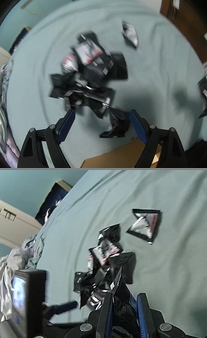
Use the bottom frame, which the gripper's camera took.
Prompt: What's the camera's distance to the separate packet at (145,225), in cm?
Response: about 27.9 cm

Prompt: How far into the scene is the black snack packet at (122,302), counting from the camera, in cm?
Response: about 12.1 cm

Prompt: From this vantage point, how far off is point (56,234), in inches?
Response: about 30.6 in

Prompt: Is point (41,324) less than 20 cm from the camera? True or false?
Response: true

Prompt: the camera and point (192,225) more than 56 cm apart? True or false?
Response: false

